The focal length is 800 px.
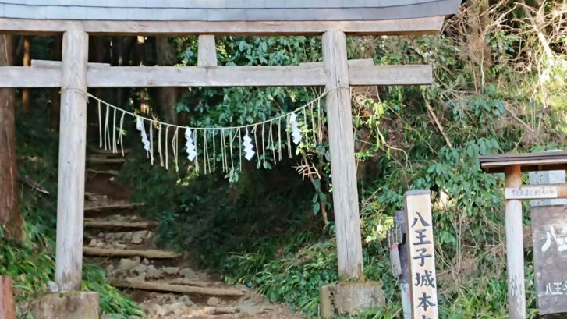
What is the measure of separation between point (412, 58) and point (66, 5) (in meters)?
4.94

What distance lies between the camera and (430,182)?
9.38m

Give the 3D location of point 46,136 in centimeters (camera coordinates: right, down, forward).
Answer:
(-475, -45, 1651)

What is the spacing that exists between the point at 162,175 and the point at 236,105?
18.0ft

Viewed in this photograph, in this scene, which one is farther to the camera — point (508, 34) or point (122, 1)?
point (508, 34)

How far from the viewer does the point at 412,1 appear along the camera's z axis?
8692 mm

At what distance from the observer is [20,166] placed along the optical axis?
47.3 feet

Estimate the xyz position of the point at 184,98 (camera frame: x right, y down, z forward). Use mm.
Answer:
(-1520, -937, 12529)

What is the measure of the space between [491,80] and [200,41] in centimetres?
475

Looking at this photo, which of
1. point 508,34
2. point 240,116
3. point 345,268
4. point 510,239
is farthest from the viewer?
point 508,34

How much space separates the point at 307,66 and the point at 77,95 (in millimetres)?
2458

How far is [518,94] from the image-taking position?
437 inches

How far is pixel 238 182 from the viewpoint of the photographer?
41.8 ft

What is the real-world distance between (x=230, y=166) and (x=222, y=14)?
5.00m

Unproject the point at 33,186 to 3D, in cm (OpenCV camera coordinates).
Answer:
(-403, 44, 1328)

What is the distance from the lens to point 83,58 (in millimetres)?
8563

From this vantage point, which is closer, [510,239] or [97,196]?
[510,239]

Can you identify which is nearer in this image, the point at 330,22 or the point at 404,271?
the point at 404,271

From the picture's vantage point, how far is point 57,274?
816cm

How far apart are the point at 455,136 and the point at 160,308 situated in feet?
14.4

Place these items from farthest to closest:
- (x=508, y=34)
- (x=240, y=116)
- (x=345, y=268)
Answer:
1. (x=508, y=34)
2. (x=240, y=116)
3. (x=345, y=268)

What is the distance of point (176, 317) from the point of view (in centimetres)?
938

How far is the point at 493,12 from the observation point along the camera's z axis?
1271 centimetres
